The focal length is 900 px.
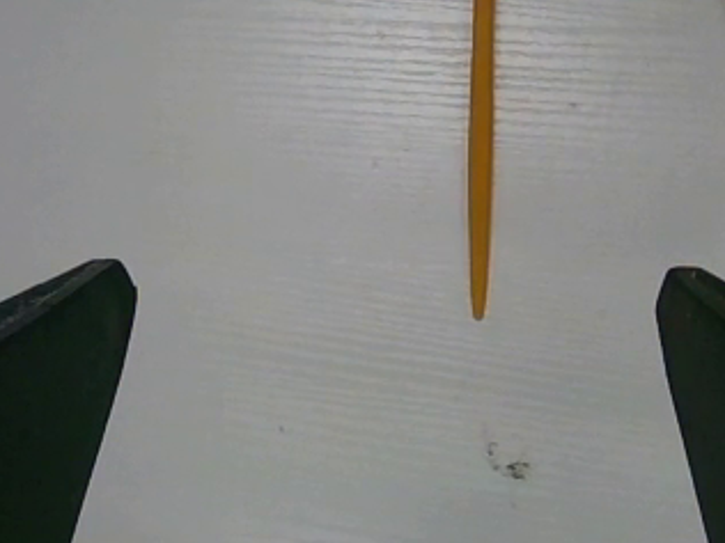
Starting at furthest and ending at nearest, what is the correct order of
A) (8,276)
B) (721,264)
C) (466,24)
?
(8,276), (466,24), (721,264)

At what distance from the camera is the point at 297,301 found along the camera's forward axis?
0.33 meters

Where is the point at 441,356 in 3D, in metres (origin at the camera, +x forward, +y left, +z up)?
(0.321, -0.028, -0.030)

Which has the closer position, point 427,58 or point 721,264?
point 721,264

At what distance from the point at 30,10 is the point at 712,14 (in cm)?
26.3

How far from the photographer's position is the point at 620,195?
1.021ft

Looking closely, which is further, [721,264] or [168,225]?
[168,225]

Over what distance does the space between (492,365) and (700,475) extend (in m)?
0.19

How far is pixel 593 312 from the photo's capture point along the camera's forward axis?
311 millimetres

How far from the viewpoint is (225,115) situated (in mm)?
340

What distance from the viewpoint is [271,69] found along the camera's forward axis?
337 millimetres

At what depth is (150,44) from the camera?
0.35 meters

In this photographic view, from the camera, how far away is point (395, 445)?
0.32 metres

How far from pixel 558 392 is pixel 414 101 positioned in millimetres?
116

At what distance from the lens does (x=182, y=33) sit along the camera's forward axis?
34.5 centimetres

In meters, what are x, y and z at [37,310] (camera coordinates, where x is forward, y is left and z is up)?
(0.122, 0.043, -0.005)

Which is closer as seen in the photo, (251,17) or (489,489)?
(489,489)

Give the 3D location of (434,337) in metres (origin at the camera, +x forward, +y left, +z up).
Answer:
(0.321, -0.026, -0.023)

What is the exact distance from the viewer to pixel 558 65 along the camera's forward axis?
0.32m

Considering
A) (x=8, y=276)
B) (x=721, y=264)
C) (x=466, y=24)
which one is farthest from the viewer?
(x=8, y=276)

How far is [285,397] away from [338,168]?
85 mm

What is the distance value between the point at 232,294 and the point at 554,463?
12.9 centimetres

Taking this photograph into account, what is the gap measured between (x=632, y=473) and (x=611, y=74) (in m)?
0.14
